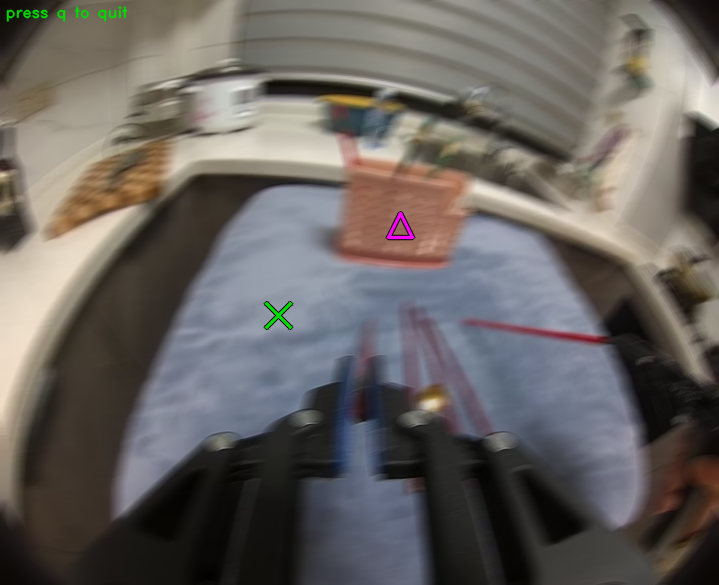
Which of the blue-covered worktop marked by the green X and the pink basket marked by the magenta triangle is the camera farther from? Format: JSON {"result": "pink basket"}
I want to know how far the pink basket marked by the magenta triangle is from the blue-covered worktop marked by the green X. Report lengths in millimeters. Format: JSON {"result_mm": 202}
